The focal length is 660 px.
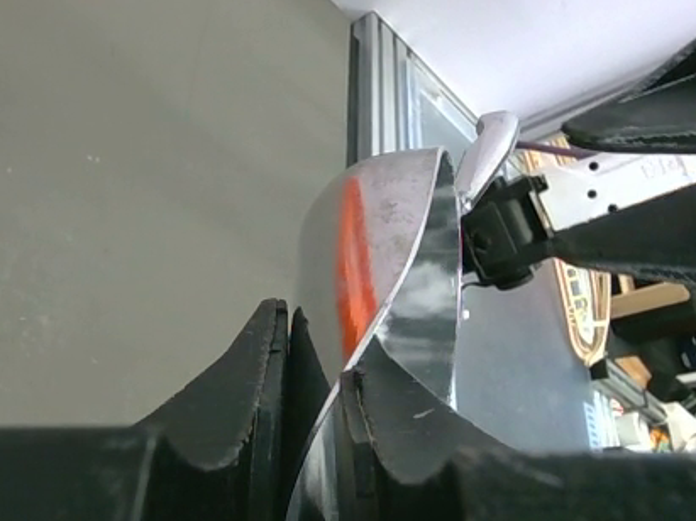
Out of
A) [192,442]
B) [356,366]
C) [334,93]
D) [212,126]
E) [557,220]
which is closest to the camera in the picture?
[192,442]

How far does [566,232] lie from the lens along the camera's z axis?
0.200 metres

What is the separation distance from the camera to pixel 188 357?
402mm

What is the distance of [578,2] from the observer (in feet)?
2.486

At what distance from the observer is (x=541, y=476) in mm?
33

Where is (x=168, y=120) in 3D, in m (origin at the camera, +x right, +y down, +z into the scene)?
(-0.124, -0.097, 0.447)

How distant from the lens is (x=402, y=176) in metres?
0.147

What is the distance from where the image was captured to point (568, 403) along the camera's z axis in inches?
34.61

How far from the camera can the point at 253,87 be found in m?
0.540

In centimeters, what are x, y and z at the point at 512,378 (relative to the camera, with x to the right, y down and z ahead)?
(18.3, 13.2, 76.2)

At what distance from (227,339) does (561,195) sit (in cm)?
28.2

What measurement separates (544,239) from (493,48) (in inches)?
14.74

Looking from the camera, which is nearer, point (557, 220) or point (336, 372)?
point (336, 372)

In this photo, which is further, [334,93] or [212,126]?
[334,93]

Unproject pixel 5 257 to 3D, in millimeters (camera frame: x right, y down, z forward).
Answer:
(-173, -1, 323)

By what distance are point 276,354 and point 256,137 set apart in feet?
1.411

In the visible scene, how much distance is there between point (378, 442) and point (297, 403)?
4.2cm

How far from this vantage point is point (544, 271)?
95.5cm

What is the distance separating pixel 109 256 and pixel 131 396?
0.081 metres

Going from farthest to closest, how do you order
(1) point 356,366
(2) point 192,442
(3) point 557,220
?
(3) point 557,220 > (1) point 356,366 > (2) point 192,442

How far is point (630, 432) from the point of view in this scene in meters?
1.038

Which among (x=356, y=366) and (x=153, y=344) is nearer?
(x=356, y=366)

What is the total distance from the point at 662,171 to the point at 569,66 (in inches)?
15.09
